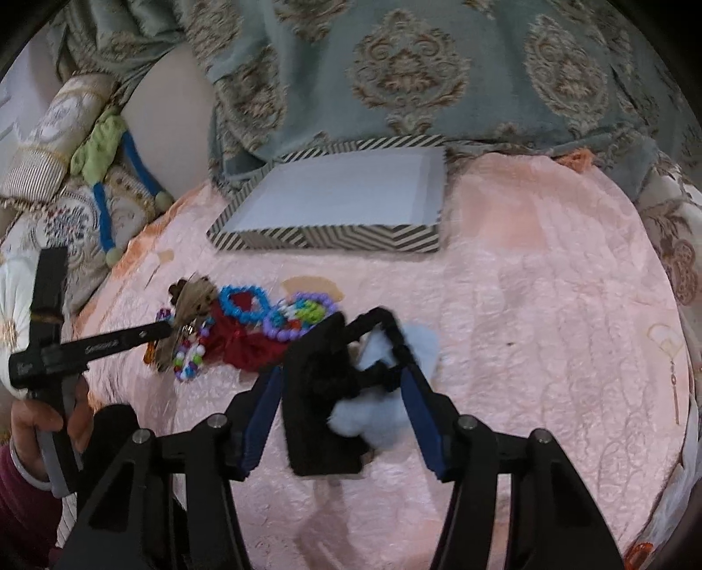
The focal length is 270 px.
measured depth of the black scrunchie near (313,409): 15.0 cm
distance between the spot at (153,194) and the pale blue puff near (373,412): 99.6 cm
distance between the black scrunchie near (313,409) and the spot at (292,366): 3.7 cm
estimated depth of the pale blue puff near (373,412): 12.8 cm
distance camera to the spot at (550,385): 13.7 cm
camera depth of the spot at (424,330): 16.9 cm
